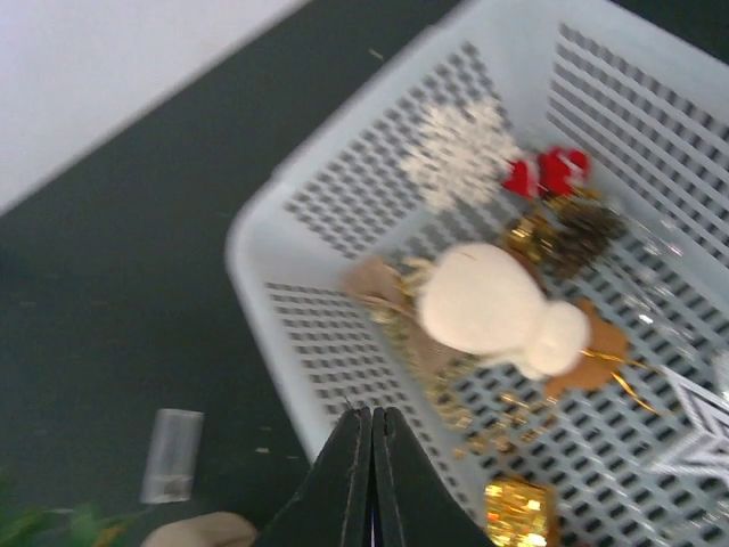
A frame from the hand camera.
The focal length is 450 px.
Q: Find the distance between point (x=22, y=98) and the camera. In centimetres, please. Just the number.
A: 57.1
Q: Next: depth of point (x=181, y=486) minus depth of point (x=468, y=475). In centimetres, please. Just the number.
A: 11.8
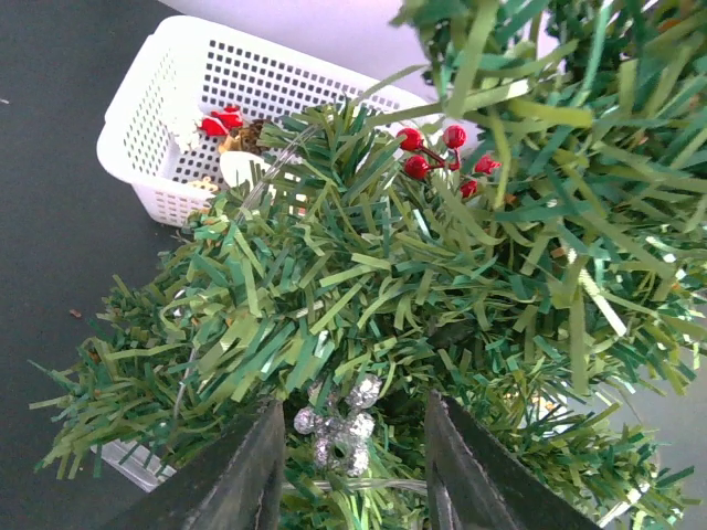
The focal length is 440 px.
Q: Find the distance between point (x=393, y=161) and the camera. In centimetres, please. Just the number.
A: 13.7
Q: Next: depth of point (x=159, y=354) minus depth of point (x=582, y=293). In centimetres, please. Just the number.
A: 8.3
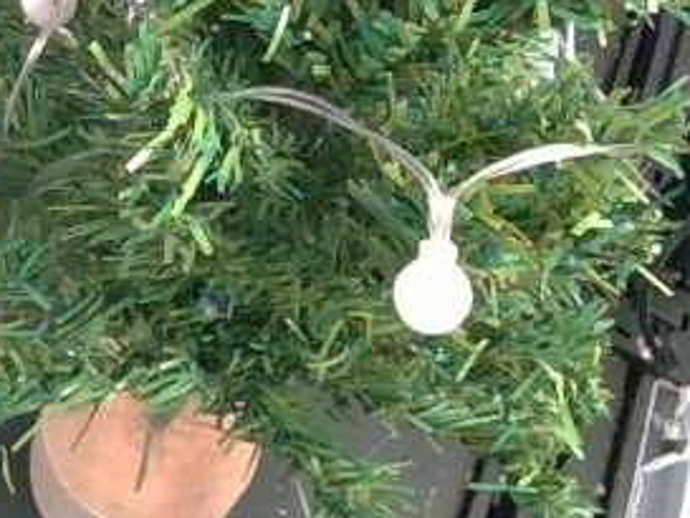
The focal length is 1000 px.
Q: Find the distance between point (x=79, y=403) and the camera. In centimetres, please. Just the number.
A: 28.1
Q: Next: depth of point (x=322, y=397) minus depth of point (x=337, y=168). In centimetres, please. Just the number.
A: 10.1
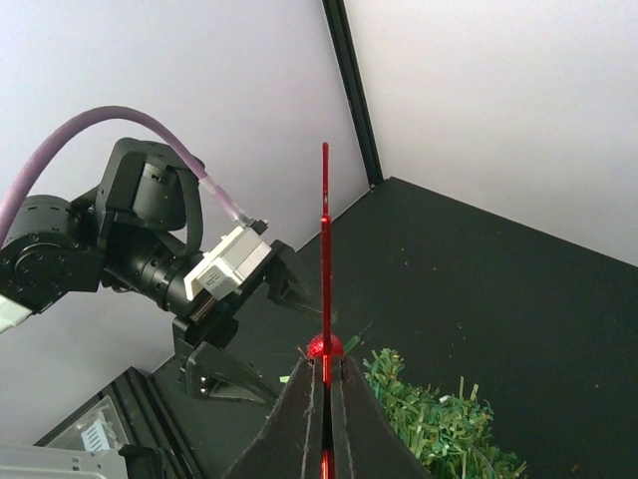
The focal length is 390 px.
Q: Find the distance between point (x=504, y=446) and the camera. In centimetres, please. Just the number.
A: 51.5
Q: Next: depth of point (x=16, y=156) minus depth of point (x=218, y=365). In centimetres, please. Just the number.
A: 27.9
